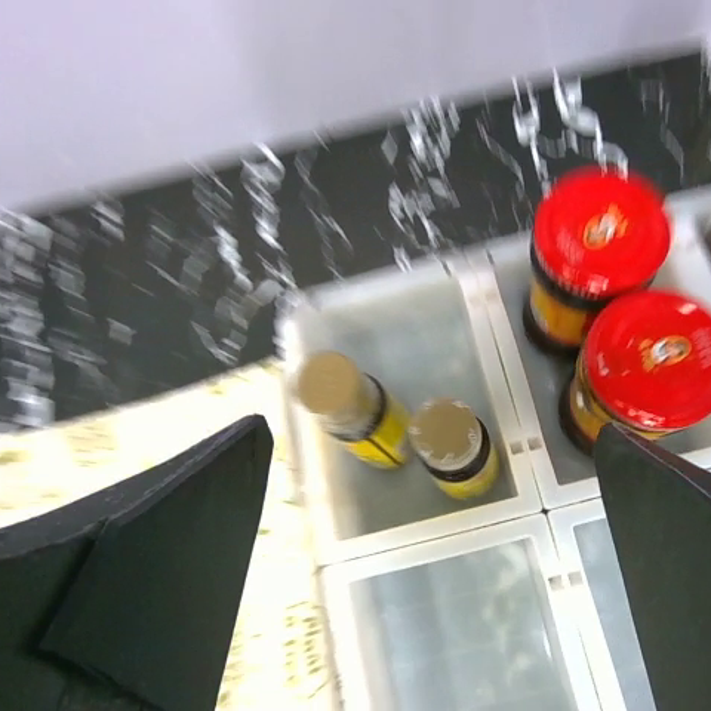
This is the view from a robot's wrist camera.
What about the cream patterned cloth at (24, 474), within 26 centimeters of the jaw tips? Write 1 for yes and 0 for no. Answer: 0
